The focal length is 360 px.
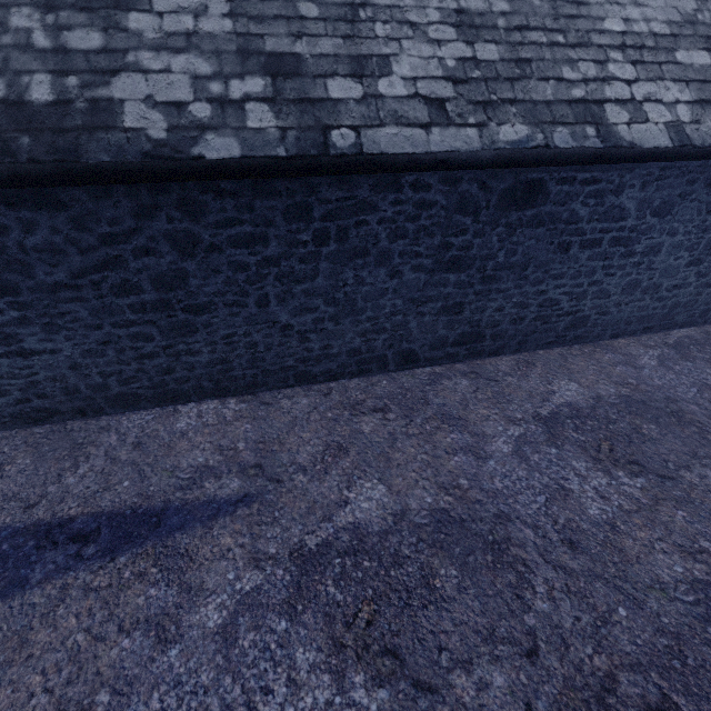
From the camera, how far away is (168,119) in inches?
127

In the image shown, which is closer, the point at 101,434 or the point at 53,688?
the point at 53,688

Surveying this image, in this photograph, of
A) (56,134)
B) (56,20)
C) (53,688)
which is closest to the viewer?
(53,688)

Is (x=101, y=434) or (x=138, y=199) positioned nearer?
(x=138, y=199)

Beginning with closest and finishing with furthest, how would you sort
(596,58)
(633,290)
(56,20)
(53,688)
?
(53,688) < (56,20) < (596,58) < (633,290)

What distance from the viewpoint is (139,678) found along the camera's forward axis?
250cm

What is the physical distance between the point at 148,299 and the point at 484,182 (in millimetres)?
4010

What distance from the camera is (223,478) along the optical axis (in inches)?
151

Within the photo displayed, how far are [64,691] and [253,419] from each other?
2684mm

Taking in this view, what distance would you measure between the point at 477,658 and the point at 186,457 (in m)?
3.36

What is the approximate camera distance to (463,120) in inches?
148

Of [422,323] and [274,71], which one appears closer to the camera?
[274,71]

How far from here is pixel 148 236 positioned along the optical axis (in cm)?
358

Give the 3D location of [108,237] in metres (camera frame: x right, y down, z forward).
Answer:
(-2.43, -1.16, 3.50)

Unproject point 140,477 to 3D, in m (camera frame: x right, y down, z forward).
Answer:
(-2.33, 1.32, 3.86)

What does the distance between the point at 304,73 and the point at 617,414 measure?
17.8ft

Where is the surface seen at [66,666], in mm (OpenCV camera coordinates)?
(-2083, 2235, 2559)

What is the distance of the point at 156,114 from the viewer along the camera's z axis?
10.6ft

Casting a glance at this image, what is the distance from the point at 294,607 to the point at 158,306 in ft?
10.8

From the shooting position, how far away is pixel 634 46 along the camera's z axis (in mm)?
4457

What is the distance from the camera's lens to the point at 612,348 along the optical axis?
19.3 feet

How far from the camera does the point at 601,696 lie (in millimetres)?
2422

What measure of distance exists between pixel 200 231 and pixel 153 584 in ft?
10.8
